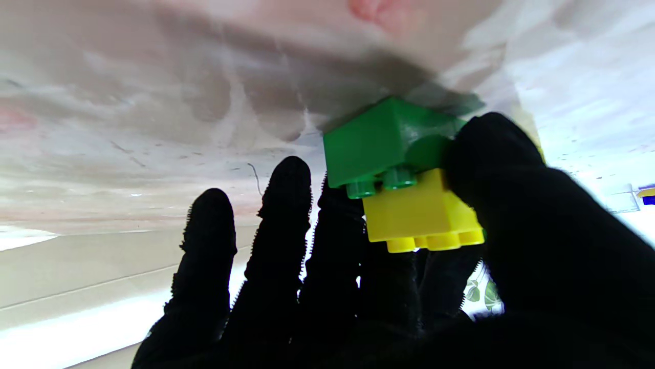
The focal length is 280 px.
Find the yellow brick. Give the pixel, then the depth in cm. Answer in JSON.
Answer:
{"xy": [414, 213], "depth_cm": 8.4}

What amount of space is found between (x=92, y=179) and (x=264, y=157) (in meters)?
0.084

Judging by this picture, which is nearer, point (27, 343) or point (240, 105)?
point (240, 105)

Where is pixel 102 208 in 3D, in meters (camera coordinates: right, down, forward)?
(-0.159, 0.018, 0.204)

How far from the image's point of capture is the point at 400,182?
0.077m

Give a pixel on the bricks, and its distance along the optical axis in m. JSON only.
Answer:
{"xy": [392, 214], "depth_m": 0.089}

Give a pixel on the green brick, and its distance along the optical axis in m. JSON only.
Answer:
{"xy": [378, 144], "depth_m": 0.080}

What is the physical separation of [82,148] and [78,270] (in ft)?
1.104

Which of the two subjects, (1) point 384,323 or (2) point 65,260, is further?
(2) point 65,260

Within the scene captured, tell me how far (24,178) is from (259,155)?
103 millimetres

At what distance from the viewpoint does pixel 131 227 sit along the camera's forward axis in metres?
0.349

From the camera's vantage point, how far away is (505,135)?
0.073m

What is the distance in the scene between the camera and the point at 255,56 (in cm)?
5.7

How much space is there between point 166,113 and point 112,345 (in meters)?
0.389

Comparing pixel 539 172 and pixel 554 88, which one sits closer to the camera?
pixel 539 172

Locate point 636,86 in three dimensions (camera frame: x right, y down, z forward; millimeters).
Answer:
(103, -31, 88)

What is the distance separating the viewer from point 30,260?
313 millimetres

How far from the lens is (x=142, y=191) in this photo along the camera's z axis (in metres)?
0.167

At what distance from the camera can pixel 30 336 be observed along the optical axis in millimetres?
294

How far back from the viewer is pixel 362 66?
64 mm
